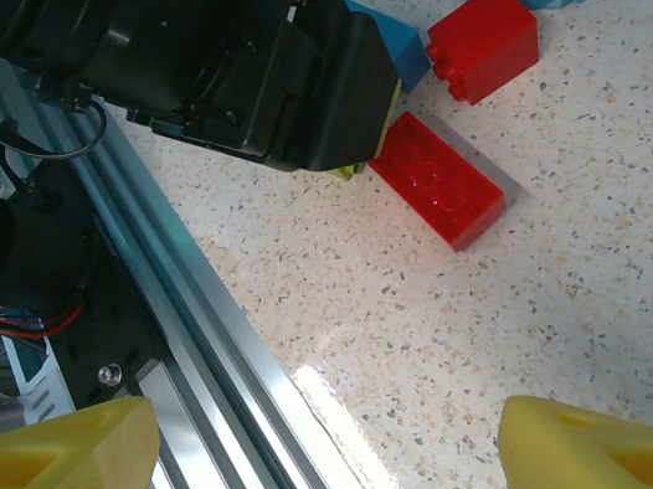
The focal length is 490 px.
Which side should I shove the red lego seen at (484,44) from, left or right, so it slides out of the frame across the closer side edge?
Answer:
Left
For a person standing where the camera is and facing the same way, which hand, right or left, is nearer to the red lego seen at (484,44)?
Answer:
Right
